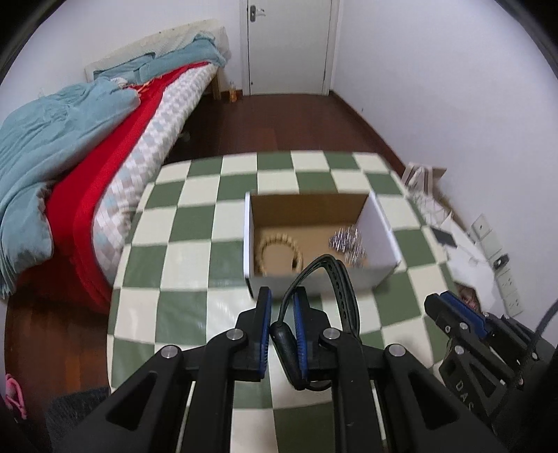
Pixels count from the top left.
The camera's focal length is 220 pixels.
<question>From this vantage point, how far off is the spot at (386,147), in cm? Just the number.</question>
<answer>124</answer>
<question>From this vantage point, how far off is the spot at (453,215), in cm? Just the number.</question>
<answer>72</answer>
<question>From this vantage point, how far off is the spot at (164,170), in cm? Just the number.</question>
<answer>42</answer>
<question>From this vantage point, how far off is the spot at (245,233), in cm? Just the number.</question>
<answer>24</answer>
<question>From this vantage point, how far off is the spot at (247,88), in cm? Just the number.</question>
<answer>181</answer>
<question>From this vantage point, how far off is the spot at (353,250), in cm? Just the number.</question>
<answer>31</answer>
